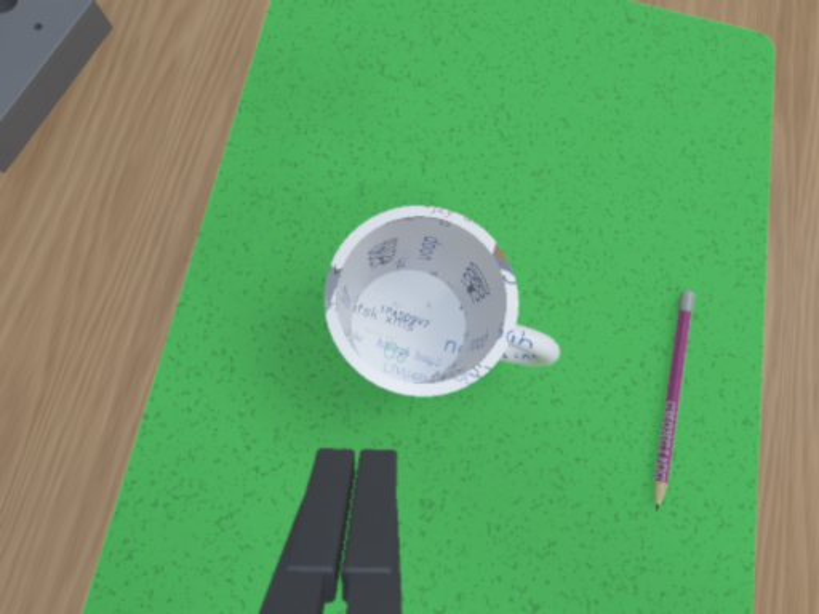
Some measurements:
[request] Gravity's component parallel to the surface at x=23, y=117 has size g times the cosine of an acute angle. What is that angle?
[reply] 0°
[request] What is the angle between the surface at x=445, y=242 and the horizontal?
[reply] 87°
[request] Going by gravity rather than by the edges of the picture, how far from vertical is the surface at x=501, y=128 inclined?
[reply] 90°
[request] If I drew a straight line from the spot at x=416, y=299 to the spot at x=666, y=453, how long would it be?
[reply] 15.7 cm
